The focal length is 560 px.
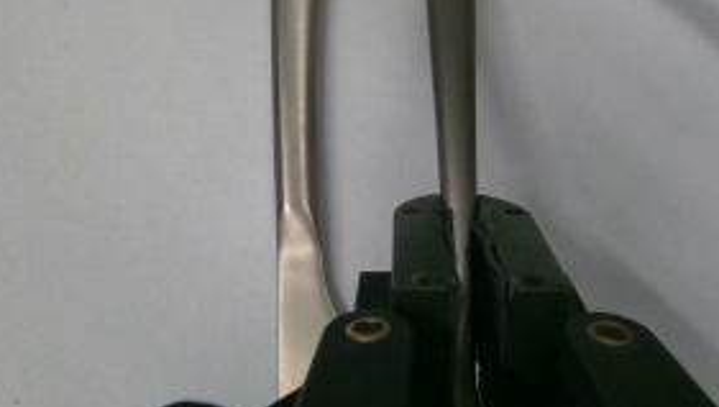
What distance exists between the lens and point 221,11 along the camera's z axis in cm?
15.0

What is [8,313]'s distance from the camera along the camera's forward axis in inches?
5.66

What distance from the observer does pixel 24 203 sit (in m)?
0.148

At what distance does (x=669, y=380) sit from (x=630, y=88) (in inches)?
3.57

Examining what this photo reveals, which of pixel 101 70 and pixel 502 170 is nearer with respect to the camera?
pixel 502 170

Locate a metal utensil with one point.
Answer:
[449,47]

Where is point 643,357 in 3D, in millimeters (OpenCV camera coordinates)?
(34, 18, 64)

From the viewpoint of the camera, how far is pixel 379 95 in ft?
0.456

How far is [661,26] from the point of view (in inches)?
5.17

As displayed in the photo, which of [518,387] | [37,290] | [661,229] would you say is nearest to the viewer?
[518,387]

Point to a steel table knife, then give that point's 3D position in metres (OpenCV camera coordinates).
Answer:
(295,111), at (-0.016, -0.023, 0.140)

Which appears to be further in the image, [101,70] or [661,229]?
[101,70]

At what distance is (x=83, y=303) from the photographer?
14.1 centimetres

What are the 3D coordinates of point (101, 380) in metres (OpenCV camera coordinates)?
(-0.061, 0.042, 0.137)

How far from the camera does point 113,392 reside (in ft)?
0.446

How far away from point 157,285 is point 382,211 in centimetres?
5.8

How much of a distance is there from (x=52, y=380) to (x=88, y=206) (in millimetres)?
43

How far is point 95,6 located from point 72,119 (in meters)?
0.032

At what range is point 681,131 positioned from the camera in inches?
4.96
